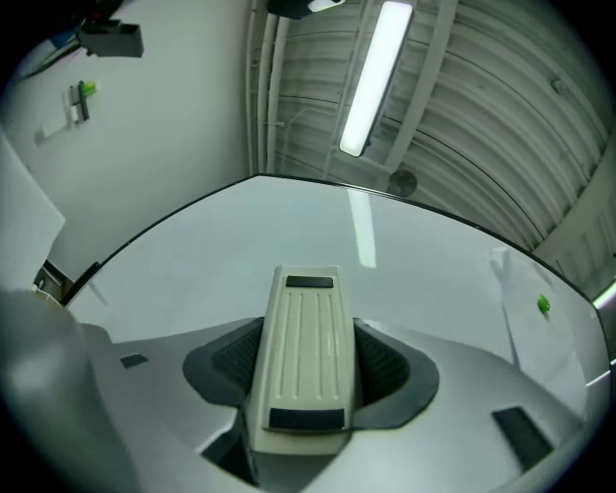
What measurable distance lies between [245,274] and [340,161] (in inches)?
64.05

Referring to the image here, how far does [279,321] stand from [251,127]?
205.0 cm

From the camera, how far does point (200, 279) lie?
5.49 inches

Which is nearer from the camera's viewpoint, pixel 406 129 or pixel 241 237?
pixel 241 237

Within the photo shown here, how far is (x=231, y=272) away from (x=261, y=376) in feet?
0.35

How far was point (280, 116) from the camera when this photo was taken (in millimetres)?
1414

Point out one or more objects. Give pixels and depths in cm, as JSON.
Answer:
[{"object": "eraser", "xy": [305, 352], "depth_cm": 6.7}, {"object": "whiteboard", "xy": [289, 229], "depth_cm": 18.4}]

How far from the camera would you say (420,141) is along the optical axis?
2.927 ft

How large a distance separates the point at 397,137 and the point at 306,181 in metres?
1.08

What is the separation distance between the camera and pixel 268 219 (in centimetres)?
20.7

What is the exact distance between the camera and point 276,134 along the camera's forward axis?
5.108 feet

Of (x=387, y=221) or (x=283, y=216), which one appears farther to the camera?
(x=283, y=216)

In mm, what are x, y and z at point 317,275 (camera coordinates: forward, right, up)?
(99, 6, -20)

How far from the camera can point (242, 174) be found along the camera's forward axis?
6.348ft

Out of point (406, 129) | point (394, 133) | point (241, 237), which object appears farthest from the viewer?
point (394, 133)

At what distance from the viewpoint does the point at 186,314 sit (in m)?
0.12

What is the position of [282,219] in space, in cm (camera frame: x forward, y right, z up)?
(20.3, -3.5, 3.8)

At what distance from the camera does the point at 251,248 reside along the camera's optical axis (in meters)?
0.16
